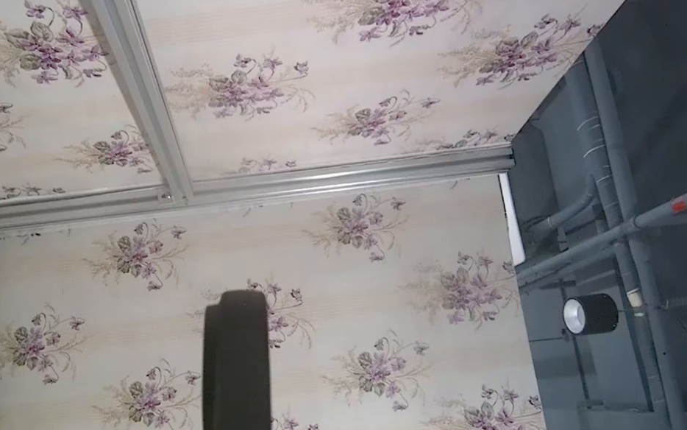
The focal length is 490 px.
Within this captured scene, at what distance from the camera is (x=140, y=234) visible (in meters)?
0.816

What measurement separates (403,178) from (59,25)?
583 millimetres

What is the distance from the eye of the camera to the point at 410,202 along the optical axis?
3.024ft

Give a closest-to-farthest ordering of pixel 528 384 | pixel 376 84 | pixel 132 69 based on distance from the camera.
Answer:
1. pixel 132 69
2. pixel 376 84
3. pixel 528 384

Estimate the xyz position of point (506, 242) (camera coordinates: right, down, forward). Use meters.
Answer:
(0.267, 0.052, 0.934)

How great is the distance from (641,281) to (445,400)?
1957 millimetres

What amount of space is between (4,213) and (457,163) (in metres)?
0.781

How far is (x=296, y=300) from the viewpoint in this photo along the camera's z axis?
0.836 metres

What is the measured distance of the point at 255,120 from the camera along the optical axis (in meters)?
0.722

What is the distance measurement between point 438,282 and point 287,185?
299mm

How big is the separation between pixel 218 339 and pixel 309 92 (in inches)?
24.97

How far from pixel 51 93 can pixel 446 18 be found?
47.5 centimetres

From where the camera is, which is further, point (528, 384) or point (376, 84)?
point (528, 384)

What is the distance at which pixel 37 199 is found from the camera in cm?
76.9

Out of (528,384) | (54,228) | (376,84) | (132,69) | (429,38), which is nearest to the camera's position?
(132,69)

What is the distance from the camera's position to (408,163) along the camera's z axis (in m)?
0.912

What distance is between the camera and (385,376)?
827 mm

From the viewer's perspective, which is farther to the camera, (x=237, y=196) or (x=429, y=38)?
(x=237, y=196)

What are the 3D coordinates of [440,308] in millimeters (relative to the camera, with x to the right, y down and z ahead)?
(156, 152, 878)

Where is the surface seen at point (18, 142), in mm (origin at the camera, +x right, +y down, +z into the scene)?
(-450, -97, 631)

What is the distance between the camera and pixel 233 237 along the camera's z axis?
846mm

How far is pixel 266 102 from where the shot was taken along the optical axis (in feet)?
2.277
